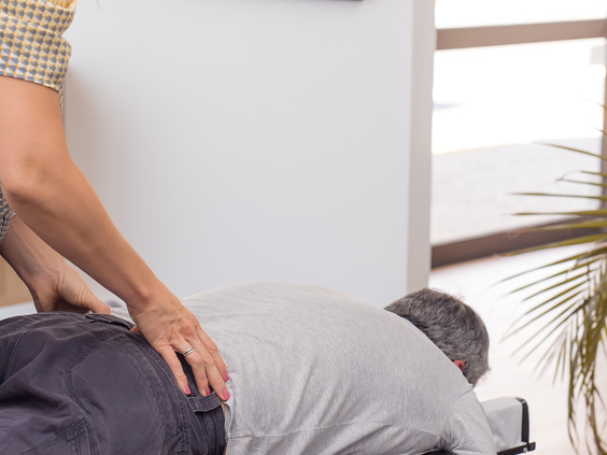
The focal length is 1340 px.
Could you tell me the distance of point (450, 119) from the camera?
5243mm

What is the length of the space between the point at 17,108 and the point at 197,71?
2.00 meters

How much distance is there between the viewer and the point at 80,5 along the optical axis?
3.56 metres

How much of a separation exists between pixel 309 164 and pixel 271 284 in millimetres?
1317

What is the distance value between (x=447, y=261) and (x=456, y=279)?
26 centimetres

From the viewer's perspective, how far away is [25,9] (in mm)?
1406

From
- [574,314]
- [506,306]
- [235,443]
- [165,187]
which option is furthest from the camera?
[506,306]

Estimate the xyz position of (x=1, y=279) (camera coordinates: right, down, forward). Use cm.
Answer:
(-87, 15, 391)

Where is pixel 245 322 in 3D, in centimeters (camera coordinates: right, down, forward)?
(-7, 12, 171)

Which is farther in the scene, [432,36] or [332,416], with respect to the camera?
[432,36]

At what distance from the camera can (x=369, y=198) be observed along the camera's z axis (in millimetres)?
3064

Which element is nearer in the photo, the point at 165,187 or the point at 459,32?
the point at 165,187

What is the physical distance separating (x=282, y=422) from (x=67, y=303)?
15.7 inches

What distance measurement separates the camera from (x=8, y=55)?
1397 millimetres

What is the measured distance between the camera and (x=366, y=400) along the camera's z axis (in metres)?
1.72

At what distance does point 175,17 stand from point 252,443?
1.99 metres

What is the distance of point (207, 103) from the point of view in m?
3.37

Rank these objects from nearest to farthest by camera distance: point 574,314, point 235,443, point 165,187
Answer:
point 235,443
point 574,314
point 165,187

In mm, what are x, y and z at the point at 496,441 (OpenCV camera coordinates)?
(298, 330, 2059)

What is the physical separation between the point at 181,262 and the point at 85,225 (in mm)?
2022

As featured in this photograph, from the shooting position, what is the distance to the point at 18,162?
140cm

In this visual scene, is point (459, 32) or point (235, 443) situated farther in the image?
point (459, 32)

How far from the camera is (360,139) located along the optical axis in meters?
3.07
